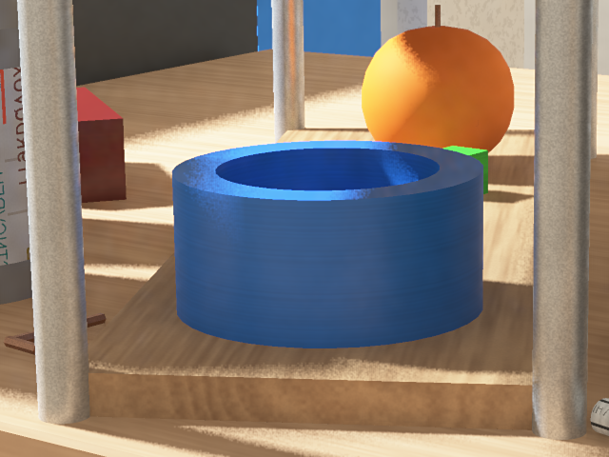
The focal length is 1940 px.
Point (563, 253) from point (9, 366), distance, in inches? 8.0 inches
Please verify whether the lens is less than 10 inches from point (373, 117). No
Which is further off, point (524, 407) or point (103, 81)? Point (103, 81)
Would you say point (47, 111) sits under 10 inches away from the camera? No
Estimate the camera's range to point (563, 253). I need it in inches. 21.9 inches
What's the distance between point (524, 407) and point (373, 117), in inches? 12.9 inches
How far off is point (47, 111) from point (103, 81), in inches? 28.6 inches
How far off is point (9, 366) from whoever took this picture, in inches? 25.7 inches
